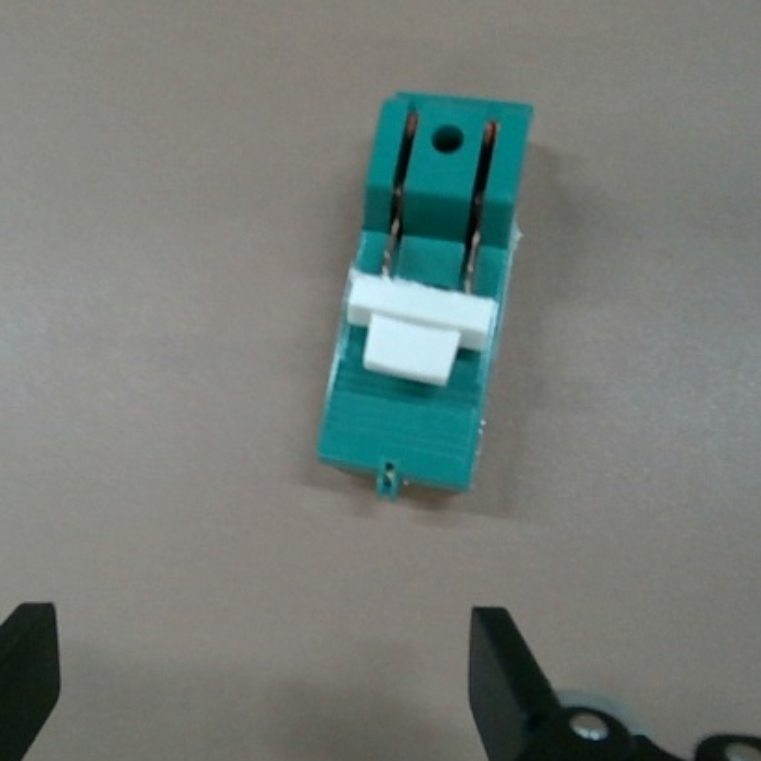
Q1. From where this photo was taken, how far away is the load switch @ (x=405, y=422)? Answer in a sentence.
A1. In camera coordinates, the load switch @ (x=405, y=422) has a depth of 0.198 m.

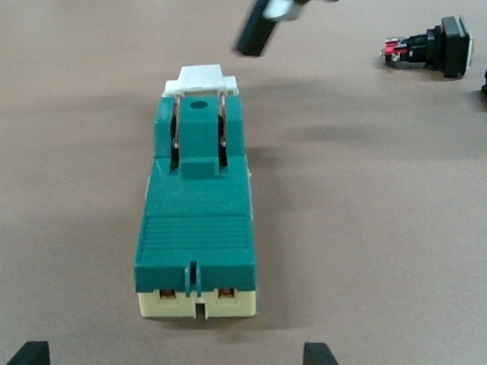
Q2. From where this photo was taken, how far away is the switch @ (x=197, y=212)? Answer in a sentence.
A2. In camera coordinates, the switch @ (x=197, y=212) has a depth of 0.175 m.

